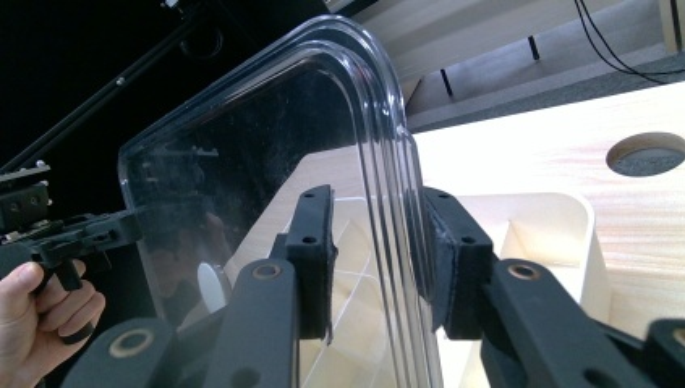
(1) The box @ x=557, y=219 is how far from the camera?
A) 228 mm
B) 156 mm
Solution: A) 228 mm
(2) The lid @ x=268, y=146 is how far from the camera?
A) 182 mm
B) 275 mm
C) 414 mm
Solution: A) 182 mm
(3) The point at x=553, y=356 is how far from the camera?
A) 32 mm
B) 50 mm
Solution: B) 50 mm
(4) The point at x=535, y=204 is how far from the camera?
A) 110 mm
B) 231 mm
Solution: B) 231 mm
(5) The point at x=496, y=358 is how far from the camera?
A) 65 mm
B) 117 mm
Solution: A) 65 mm
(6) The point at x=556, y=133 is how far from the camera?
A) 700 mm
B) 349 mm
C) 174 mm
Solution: B) 349 mm
